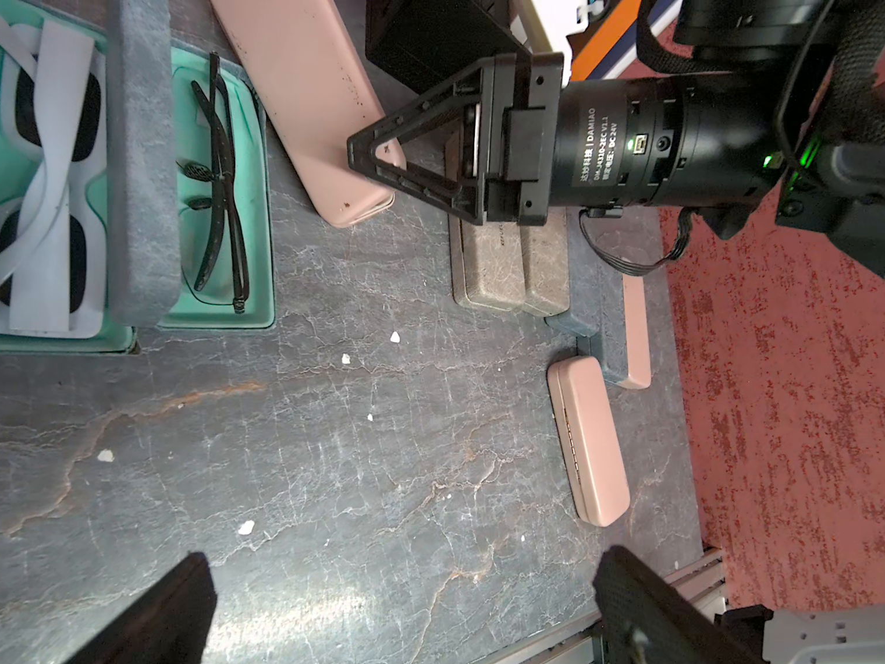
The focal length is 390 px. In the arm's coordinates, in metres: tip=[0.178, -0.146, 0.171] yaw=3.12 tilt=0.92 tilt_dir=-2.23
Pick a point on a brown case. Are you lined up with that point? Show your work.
Brown case: at (580, 398)
Where the gripper would land if it went straight down: (228, 497)
Offset right in the image ≈ 0.331 m
Offset up in the image ≈ 0.068 m
Image right, in the arm's axes = (cos(yaw), sin(yaw)) = (cos(3.12), sin(3.12)) = (-1.000, 0.022)
Image up, in the arm's axes = (-sin(yaw), cos(yaw)) = (-0.022, -1.000)
Move = offset right · image right + offset up · image up = 0.331 · (-1.000, 0.022) + 0.068 · (-0.022, -1.000) = (-0.332, -0.061) m
Target = tip + move = (0.178, -0.146) + (-0.332, -0.061) = (-0.154, -0.207) m
Length of the move = √((-0.332)² + (-0.061)²) = 0.338 m
Lined up (within 0.02 m)? 0.338 ≥ 0.02, so no
